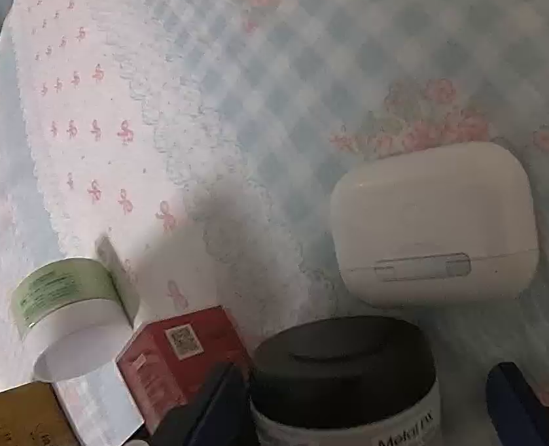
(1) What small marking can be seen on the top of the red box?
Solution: There is a square QR-style code on it.
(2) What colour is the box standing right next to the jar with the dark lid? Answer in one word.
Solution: Red
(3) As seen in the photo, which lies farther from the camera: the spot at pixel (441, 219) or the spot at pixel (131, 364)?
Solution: The spot at pixel (131, 364) is the farther one.
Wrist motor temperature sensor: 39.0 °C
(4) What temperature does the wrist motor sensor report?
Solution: The wrist motor sensor reports 39.0 °C.
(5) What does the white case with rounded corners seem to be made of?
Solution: It seems to be made of smooth, hard plastic.
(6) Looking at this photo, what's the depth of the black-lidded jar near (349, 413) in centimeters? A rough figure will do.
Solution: Roughly 9 cm.
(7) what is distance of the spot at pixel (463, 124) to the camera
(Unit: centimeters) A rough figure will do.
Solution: 10 cm from the camera.
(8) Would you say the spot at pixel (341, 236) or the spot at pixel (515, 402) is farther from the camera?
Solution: The spot at pixel (341, 236) is farther.
